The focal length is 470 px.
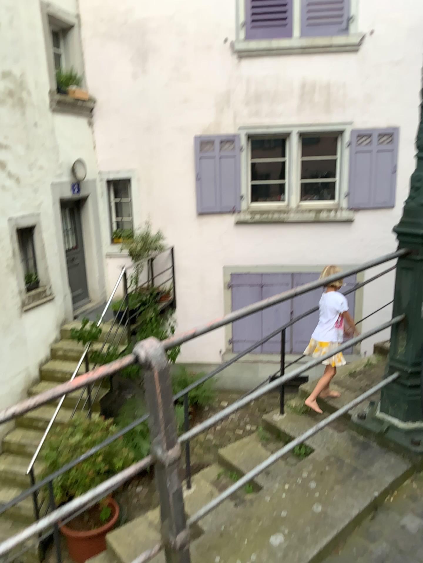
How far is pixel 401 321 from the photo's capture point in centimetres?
219

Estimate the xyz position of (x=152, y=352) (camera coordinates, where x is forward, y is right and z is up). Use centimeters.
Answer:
(127, -16, -20)

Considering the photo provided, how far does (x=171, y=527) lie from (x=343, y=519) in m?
0.82

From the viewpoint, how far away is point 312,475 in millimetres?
2133

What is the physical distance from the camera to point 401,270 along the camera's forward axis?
7.00 feet

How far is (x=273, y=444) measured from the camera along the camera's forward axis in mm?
4047

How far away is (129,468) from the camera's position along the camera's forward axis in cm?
151

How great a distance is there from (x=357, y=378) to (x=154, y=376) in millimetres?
3743

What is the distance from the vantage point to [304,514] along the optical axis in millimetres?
1914

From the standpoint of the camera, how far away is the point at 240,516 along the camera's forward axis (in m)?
1.95

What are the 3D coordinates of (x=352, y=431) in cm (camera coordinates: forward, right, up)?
(240, 72, -78)

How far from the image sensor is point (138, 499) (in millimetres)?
3885

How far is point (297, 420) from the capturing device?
4289 mm

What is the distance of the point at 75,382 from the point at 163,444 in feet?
1.02

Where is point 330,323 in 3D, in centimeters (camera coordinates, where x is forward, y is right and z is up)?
(414, 105, -39)
